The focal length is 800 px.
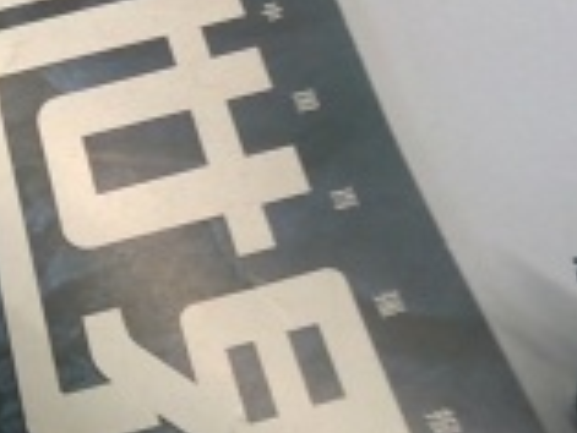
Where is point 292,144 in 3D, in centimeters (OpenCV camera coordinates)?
(0.0, -0.9, 9.7)

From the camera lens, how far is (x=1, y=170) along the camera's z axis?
0.092 m

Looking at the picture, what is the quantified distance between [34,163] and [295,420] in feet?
0.138

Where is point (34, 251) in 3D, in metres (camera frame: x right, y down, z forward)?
(-0.029, 0.004, 0.089)

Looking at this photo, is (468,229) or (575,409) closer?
(575,409)

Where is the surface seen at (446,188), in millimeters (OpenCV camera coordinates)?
(21, -4, 117)

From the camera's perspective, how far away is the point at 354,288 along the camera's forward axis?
9.2 cm

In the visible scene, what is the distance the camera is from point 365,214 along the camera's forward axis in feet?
0.313

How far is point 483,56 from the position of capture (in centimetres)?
12.6

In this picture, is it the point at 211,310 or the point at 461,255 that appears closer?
the point at 211,310

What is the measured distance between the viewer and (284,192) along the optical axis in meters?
0.095

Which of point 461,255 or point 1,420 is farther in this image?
point 461,255

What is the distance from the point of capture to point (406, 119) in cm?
11.9

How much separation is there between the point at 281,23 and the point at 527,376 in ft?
0.166

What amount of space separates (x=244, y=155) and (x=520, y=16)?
0.185ft

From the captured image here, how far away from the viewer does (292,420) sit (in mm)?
86

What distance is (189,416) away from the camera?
8.5 centimetres

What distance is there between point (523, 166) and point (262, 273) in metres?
0.047

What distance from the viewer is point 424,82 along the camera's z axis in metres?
0.123

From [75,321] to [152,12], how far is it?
41 millimetres

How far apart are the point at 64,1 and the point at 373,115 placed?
0.042 meters
